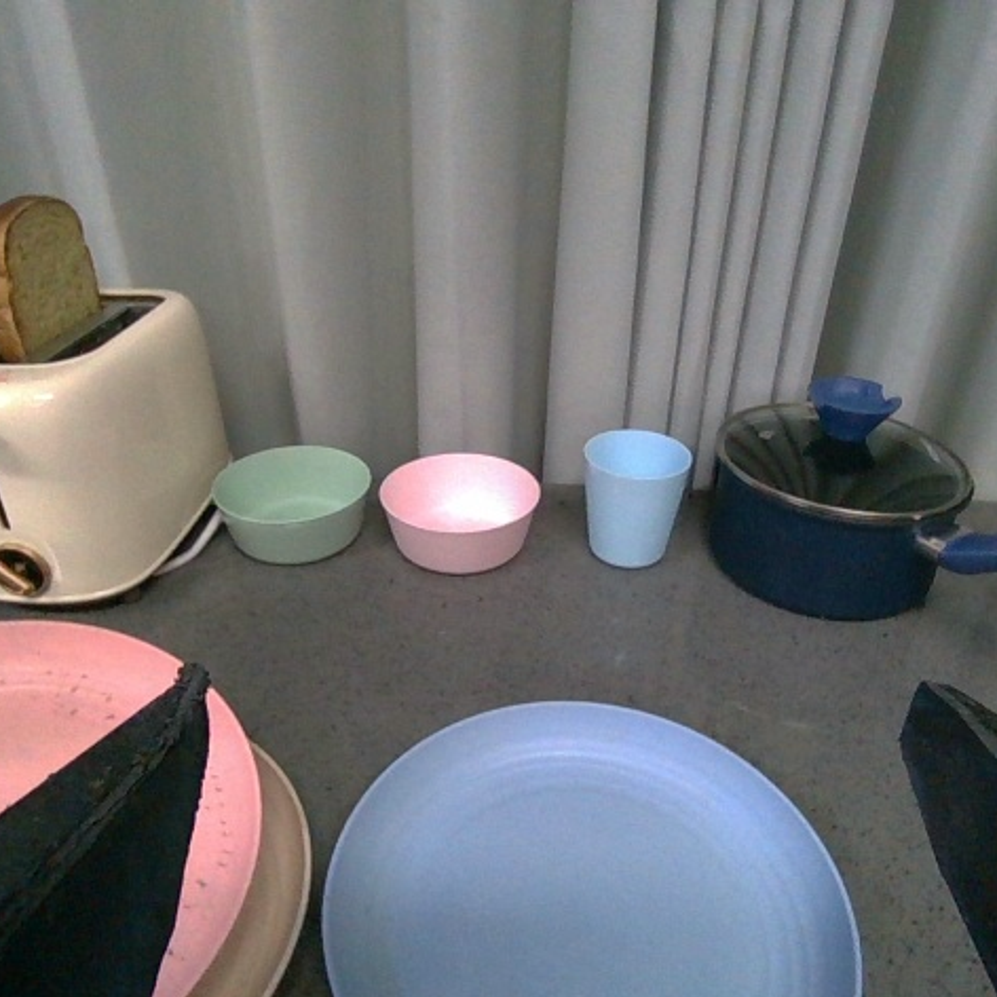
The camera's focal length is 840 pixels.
What lateral and vertical jog brings the TCP onto the line toward the light blue round matte plate near (556, 856)? Answer in a sentence.
=> Pointing the fingers straight at the light blue round matte plate near (556, 856) calls for a shift of 2.8 centimeters to the right and 27.1 centimeters down.
how about the cream-beige round matte plate near (241, 981), up or down from the gripper's centerline in the gripper cam? Answer in a sentence.
=> To face the cream-beige round matte plate near (241, 981) head-on, the arm should shift in its camera frame down.
Work out how far left or right the cream-beige round matte plate near (241, 981) is from the claw. Answer in a sentence.
=> Centering the tool tip on the cream-beige round matte plate near (241, 981) calls for a sideways translation of 10.3 centimeters to the left.
How far to go forward till I'm level with the cream-beige round matte plate near (241, 981)? Answer in a sentence.
=> The gripper's remaining advance to be level with the cream-beige round matte plate near (241, 981) is 11.8 centimeters.
how far ahead of the gripper tips is the light blue round matte plate near (556, 856) along its axis
Answer in a sentence.
=> Measured along the approach axis, the fingertips are short of the light blue round matte plate near (556, 856) by 19.0 centimeters.
